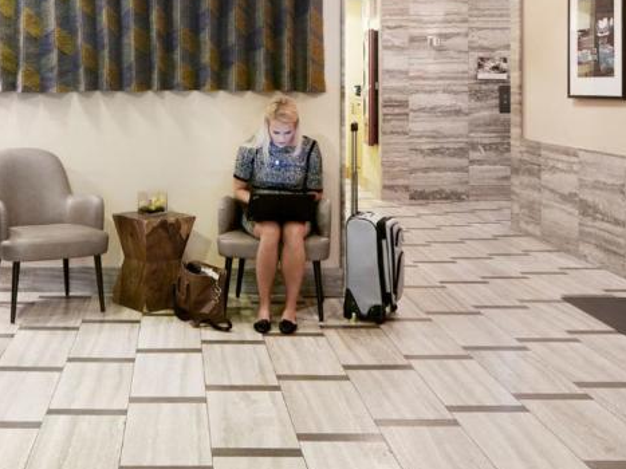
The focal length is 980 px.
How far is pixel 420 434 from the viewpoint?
3868 millimetres

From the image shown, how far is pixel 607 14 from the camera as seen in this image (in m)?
7.46

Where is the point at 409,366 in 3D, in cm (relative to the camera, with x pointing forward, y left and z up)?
(489, -47, -65)

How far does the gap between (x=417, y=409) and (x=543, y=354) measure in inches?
47.4

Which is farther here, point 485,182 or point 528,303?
point 485,182

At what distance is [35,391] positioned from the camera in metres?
4.37

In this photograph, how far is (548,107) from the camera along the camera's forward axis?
28.8ft

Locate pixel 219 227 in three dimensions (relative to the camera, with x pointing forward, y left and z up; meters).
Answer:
(6.09, 0.59, 0.05)

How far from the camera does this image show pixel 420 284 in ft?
23.0

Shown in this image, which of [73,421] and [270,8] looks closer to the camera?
[73,421]

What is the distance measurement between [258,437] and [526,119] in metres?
6.25

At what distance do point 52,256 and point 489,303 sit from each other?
2.76m

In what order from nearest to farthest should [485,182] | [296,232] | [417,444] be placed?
1. [417,444]
2. [296,232]
3. [485,182]

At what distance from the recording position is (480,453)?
3.66 m

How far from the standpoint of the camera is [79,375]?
4.65 m

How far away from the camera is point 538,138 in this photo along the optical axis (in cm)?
907

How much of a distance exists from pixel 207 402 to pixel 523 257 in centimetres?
454

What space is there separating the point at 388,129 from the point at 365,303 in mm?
6539

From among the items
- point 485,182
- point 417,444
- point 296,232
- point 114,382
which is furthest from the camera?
point 485,182

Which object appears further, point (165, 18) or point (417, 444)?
point (165, 18)

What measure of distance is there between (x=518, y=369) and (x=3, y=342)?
2693mm

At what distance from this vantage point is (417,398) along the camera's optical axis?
14.3 ft

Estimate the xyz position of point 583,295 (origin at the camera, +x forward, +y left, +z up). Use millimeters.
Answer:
(6659, -1803, -402)
